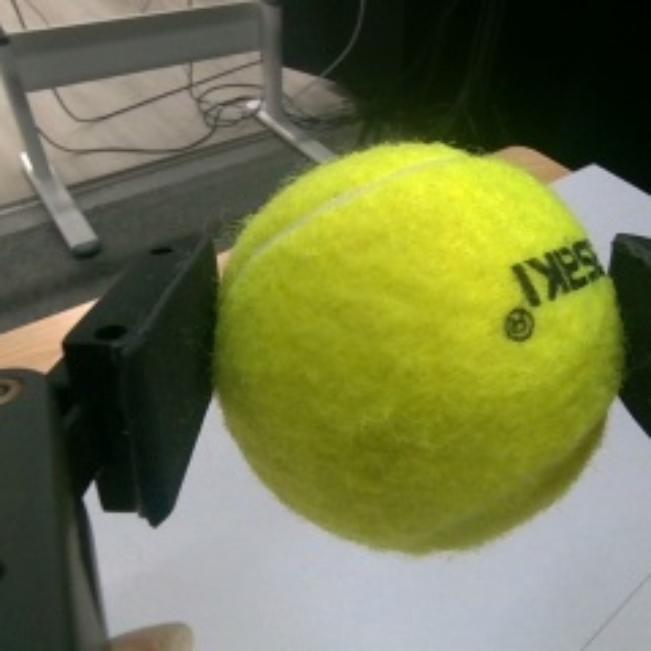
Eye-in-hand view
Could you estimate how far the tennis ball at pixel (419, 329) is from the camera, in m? 0.083 m.
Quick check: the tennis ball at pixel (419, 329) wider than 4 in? No.
